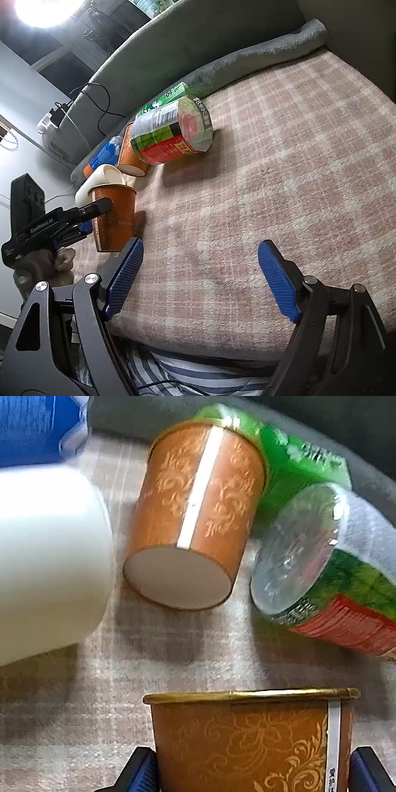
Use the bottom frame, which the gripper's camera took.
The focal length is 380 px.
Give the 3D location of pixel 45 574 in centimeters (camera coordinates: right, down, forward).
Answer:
(-4.7, -0.7, 11.0)

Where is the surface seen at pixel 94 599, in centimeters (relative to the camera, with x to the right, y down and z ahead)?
(-3.6, 0.1, 12.7)

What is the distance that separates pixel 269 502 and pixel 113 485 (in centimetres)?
10.1

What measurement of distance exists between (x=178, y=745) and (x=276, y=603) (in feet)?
0.37

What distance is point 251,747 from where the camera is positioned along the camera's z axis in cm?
8.2

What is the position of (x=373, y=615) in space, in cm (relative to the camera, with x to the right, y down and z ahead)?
(8.6, 0.9, 17.1)

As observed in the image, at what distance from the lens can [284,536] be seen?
0.21 metres

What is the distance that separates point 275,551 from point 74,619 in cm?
12.5

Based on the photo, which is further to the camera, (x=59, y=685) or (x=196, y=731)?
(x=59, y=685)

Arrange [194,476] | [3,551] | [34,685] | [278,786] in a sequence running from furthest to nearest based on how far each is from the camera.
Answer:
[194,476] → [34,685] → [3,551] → [278,786]

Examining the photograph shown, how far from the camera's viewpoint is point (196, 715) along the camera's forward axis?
0.292ft

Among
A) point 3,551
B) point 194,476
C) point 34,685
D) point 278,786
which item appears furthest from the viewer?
point 194,476

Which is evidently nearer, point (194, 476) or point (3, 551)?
point (3, 551)

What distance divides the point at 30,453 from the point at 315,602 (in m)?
0.16

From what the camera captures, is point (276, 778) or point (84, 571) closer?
point (276, 778)

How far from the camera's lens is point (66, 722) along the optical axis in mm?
140

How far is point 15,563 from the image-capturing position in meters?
0.10

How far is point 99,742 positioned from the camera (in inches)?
5.53

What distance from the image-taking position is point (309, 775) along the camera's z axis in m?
0.08

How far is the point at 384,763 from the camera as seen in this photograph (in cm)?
18.8

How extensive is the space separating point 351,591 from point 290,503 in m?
0.07

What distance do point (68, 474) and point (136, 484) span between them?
0.12 meters

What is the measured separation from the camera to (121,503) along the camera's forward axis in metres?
0.22
